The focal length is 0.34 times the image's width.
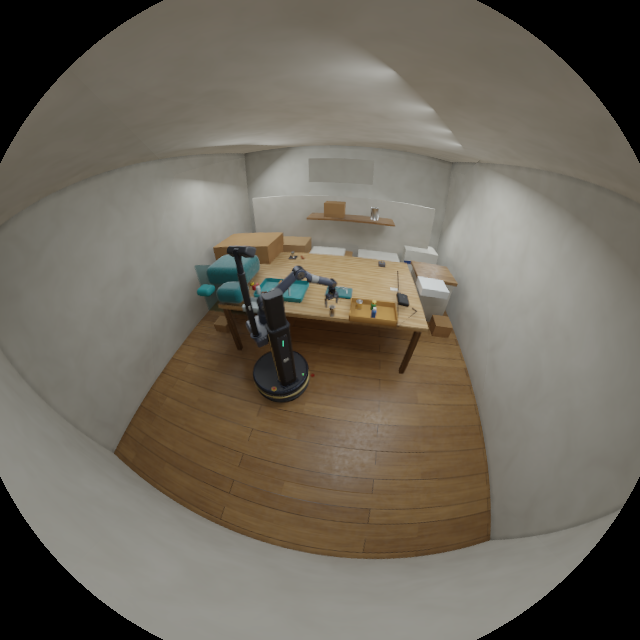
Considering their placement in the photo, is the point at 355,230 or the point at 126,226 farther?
the point at 355,230

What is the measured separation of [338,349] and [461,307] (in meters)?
1.952

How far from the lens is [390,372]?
237.4cm

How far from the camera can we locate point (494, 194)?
5.454 feet

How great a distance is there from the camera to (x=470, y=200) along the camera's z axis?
228.0 cm

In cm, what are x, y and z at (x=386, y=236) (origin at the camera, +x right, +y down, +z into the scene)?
(114.7, -144.0, 339.3)

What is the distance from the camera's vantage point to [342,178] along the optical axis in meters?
2.787

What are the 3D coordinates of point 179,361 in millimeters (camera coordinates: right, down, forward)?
(-1908, 564, 2449)

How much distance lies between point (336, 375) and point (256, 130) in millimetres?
2801

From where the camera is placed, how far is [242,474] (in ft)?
4.846

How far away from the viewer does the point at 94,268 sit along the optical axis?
3.902 ft

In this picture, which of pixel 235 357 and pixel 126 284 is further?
pixel 235 357

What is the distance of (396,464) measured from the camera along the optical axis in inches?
61.04

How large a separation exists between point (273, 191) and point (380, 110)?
10.860 feet

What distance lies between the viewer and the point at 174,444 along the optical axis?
5.218ft

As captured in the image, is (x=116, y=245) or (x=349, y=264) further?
(x=349, y=264)

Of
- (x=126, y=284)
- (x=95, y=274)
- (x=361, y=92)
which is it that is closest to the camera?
(x=361, y=92)

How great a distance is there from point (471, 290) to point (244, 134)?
133.86 inches

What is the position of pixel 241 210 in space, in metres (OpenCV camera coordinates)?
(-1.578, -2.202, 3.735)

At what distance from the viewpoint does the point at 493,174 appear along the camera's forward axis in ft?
5.166

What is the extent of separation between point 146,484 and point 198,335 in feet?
7.179

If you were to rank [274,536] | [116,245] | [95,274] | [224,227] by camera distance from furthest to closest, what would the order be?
[224,227] > [116,245] > [95,274] > [274,536]

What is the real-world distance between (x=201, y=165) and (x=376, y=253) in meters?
3.236
